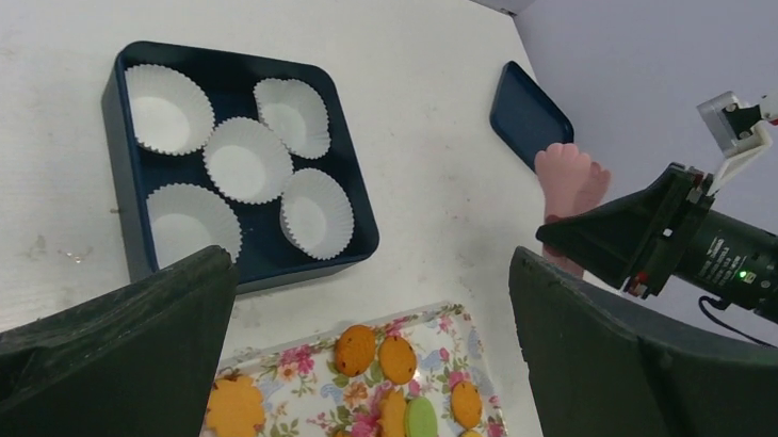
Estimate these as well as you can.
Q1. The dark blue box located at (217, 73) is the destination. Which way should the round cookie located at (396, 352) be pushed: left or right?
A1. left

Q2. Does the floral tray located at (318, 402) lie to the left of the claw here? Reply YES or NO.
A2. YES

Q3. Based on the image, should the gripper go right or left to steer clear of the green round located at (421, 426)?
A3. left

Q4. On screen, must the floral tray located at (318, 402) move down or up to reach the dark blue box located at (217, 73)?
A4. up

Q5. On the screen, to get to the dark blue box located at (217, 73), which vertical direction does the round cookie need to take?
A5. up

